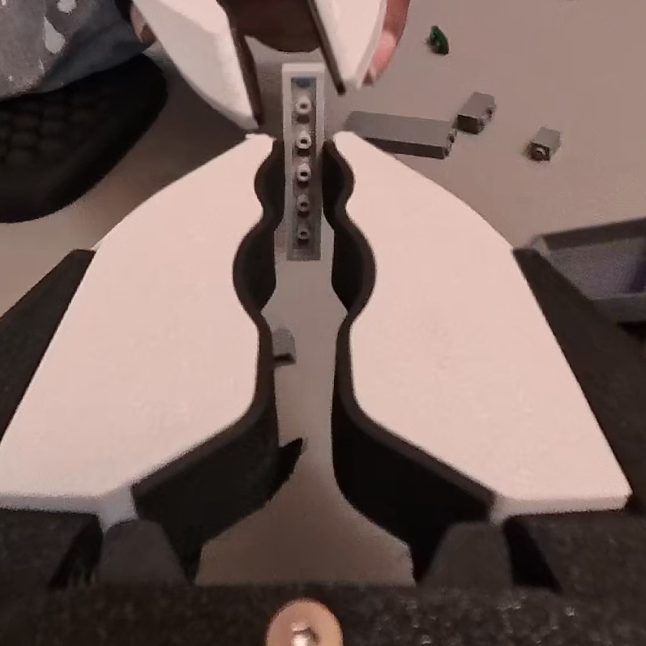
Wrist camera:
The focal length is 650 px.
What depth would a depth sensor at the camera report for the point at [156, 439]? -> roughly 72 millimetres
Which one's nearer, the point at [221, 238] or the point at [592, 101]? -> the point at [221, 238]
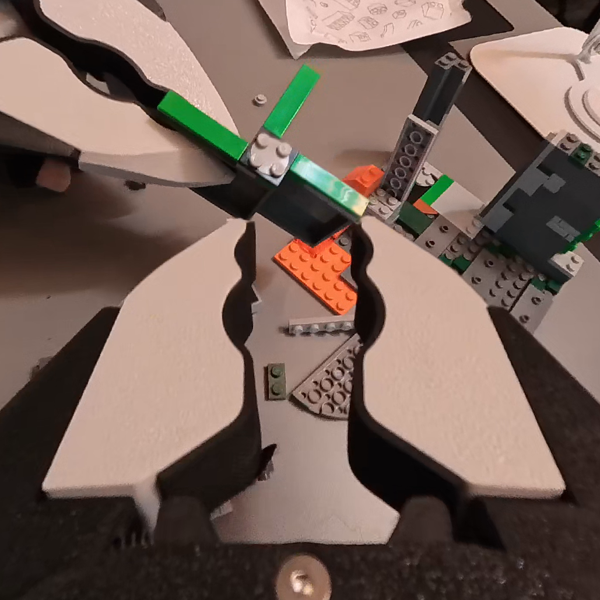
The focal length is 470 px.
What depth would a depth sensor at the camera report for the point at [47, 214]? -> roughly 236 millimetres
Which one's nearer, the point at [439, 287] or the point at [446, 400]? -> the point at [446, 400]
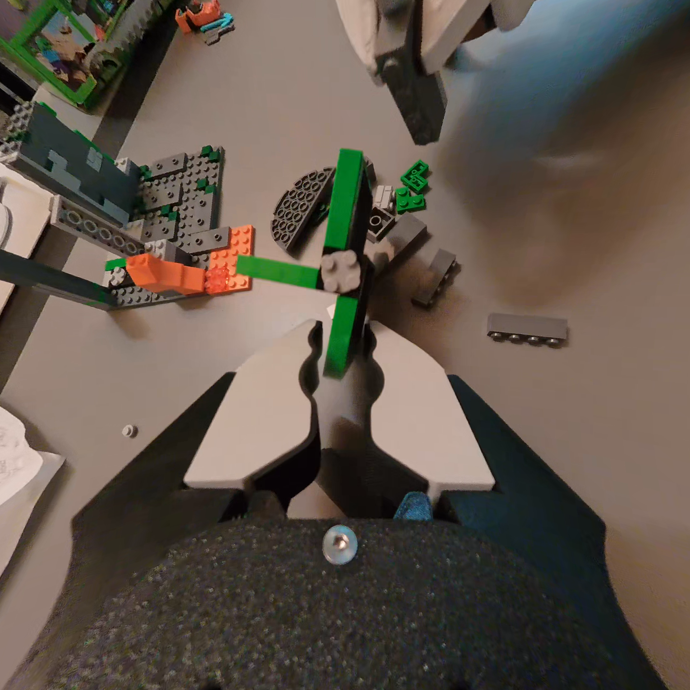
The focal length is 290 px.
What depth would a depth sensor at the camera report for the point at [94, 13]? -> roughly 273 millimetres
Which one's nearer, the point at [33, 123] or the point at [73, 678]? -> the point at [73, 678]
